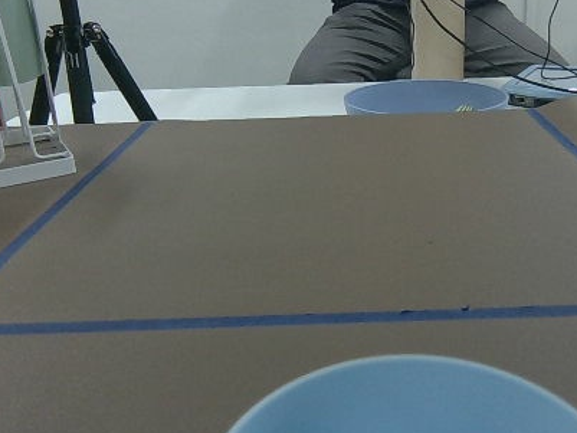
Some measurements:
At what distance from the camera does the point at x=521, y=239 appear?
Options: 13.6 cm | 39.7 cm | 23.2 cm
39.7 cm
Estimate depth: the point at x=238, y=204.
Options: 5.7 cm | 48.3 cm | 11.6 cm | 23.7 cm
48.3 cm
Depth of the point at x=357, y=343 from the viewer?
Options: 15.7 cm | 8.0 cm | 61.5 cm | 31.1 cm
31.1 cm
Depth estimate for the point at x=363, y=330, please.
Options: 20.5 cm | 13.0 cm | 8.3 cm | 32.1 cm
32.1 cm
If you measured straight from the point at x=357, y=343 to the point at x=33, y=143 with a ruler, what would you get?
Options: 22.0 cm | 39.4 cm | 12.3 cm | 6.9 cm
39.4 cm
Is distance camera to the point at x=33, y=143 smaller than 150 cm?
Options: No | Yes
Yes
